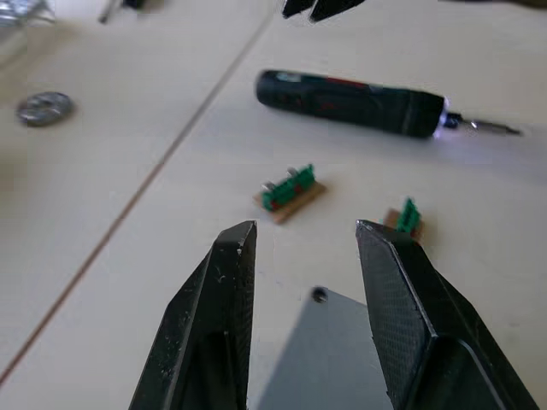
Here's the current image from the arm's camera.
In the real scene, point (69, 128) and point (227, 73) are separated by 14.7cm, point to point.
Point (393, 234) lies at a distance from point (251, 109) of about 23.0cm.
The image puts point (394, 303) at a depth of 7.0cm.
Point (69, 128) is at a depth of 27.5cm.
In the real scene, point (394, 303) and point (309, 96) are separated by 22.8cm, point to point.
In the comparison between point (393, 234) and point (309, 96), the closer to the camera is point (393, 234).
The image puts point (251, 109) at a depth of 28.8cm.
